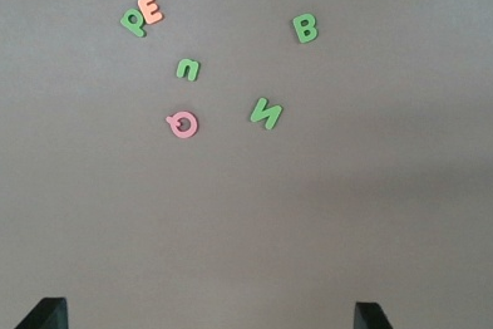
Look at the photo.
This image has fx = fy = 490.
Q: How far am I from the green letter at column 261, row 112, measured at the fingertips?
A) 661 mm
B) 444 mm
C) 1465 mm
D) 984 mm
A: B
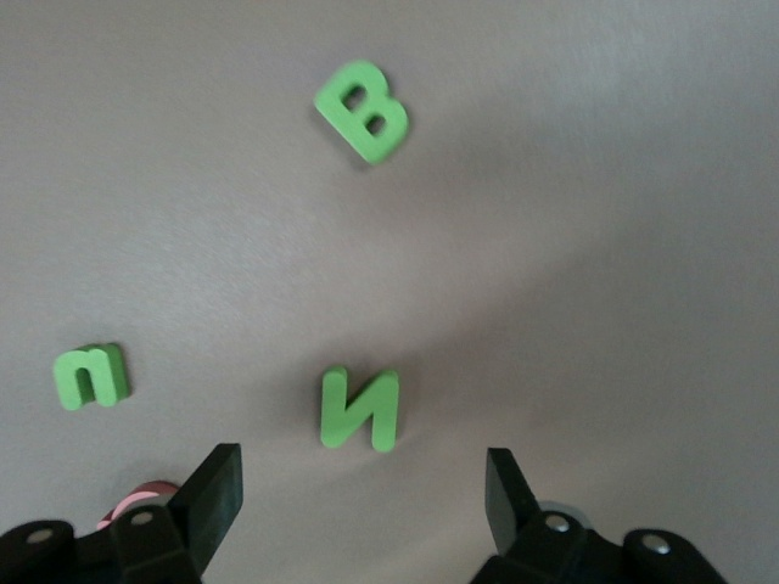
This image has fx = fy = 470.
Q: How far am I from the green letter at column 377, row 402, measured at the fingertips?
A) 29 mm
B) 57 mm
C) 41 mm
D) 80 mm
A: A
